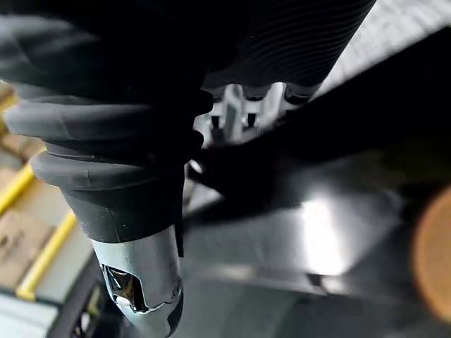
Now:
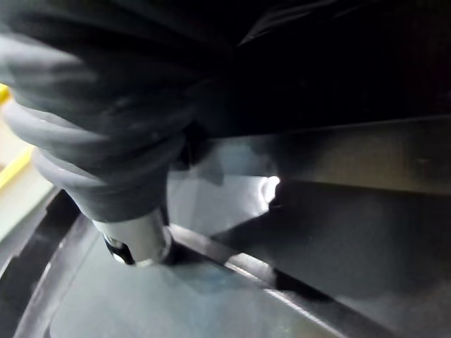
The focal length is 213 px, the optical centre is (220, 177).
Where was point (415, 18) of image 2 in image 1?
on the gripper
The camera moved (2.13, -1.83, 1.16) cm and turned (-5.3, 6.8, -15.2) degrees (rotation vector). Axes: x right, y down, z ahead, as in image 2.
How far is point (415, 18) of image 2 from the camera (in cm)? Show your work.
Match in image 1: it moves with the camera, so can't triangulate
Estimated depth ≈ 4.9 cm
